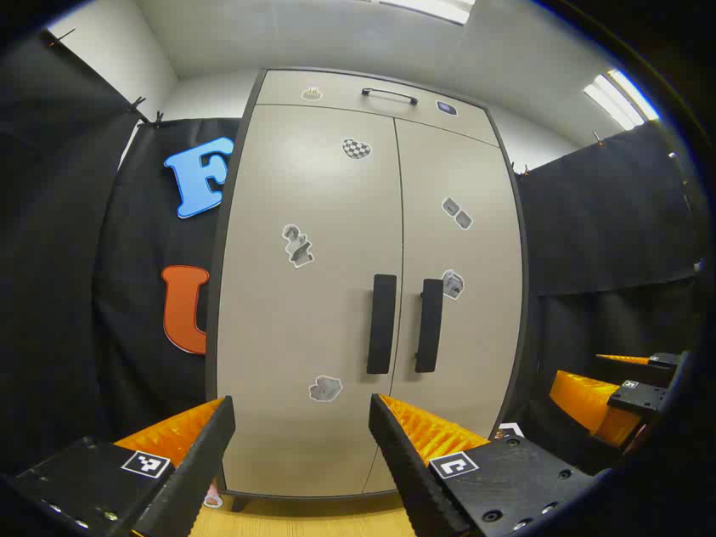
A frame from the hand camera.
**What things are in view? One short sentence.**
A tall cabinet with stickers and handles, two wall letters, dark curtains, ceiling lights and orange-padded grippers are in view.

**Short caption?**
Robot gripper facing a tall cabinet

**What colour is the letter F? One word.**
Blue

**Please give distance of the surface at (x=465, y=463) from the dark handle at (x=366, y=92). Use centimetres. Answer in JSON.**
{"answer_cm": 56.4}

**Do you think the surface at (x=465, y=463) or the surface at (x=173, y=382) is closer to the camera? Answer in JSON.**
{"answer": "surface at (x=465, y=463)"}

**Does the tall beige shoe cabinet at (x=312, y=312) appear deeper in the image than the dark handle at (x=366, y=92)? Answer in JSON.**
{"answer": false}

